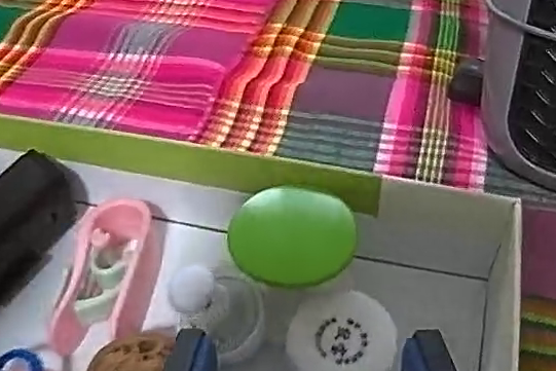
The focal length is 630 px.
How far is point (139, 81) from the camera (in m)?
0.260
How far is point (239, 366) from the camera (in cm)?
16.5
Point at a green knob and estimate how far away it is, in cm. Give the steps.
Location: (287, 234)
Opposite edges: (227, 237), (357, 237)
Size in pixels = 357 - 227 = 130 px
Actual size ≈ 3.2 cm
Depth = focal length * actual size / size in pixels = 630 * 3.2 / 130 = 15.5 cm
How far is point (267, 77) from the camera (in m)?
0.257
